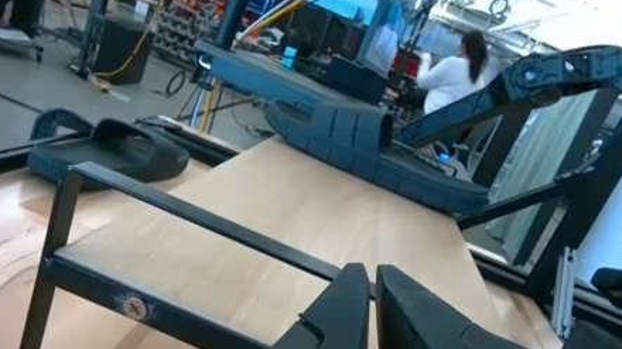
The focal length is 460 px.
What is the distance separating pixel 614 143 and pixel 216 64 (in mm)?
803

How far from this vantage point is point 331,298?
0.081 m

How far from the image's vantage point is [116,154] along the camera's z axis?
62.1 cm

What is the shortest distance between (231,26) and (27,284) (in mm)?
888

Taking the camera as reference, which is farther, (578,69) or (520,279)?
(520,279)

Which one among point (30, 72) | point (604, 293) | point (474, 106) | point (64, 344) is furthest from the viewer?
point (30, 72)

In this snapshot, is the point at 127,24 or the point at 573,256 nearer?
the point at 573,256

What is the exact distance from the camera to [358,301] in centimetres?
8.0

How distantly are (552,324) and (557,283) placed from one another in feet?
0.234

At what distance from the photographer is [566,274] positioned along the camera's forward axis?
69.9 cm

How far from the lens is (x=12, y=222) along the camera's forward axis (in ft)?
1.381

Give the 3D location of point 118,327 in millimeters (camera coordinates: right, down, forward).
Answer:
(-145, 115, 341)

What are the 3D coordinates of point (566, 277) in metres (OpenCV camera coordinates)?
(0.404, 0.163, 0.696)

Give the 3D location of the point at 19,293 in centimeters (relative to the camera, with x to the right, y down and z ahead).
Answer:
(-21.5, 8.8, 33.9)

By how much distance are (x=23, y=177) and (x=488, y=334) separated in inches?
21.67

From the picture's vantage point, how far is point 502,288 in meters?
0.732

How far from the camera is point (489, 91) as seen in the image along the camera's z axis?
62.9 centimetres

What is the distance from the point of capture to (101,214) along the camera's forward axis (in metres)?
0.492

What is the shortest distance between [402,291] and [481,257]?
74.7cm

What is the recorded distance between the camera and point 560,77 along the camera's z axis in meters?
0.561

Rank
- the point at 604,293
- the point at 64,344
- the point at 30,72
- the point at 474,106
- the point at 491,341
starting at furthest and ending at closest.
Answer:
the point at 30,72 > the point at 474,106 > the point at 604,293 > the point at 64,344 > the point at 491,341

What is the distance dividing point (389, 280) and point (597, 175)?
0.747 meters

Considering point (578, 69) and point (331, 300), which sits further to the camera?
point (578, 69)
